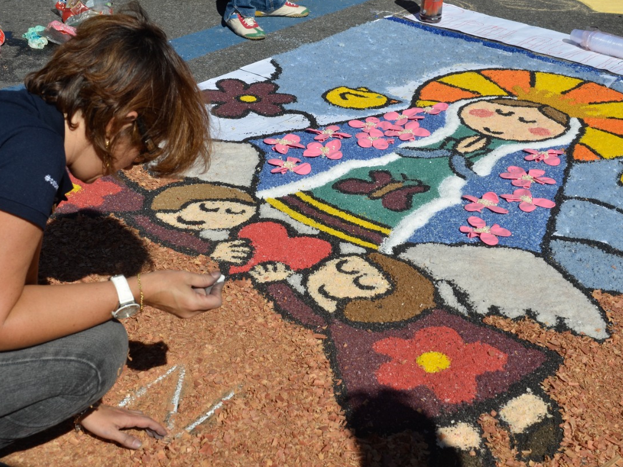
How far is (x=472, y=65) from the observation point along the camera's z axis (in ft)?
15.4

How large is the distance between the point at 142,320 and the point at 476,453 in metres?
1.23

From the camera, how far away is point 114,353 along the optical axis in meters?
1.73

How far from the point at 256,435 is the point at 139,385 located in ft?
1.47

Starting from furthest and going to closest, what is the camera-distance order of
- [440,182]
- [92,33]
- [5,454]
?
1. [440,182]
2. [5,454]
3. [92,33]

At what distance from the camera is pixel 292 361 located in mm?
2216

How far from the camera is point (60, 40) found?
193 inches

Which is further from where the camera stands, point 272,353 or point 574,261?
point 574,261

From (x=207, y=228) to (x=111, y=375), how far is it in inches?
49.1

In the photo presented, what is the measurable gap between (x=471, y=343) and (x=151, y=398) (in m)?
1.11

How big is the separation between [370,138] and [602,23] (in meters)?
3.42

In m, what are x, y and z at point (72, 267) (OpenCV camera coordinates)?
(-0.95, 0.14, 2.61)

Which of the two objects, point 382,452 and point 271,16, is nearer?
point 382,452

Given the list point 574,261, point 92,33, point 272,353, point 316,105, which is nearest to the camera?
point 92,33

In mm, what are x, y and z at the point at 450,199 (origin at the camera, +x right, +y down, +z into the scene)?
(669, -164, 3178)

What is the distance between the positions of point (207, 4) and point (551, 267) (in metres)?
4.33

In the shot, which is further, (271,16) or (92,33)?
(271,16)

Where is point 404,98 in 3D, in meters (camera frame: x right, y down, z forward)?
(0.59, -0.86, 4.19)

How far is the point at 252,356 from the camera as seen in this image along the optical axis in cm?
223

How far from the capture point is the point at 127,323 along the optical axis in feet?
7.72

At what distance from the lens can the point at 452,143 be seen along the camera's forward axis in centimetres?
367

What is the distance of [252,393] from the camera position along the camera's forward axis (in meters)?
2.09

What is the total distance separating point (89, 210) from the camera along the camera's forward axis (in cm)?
299
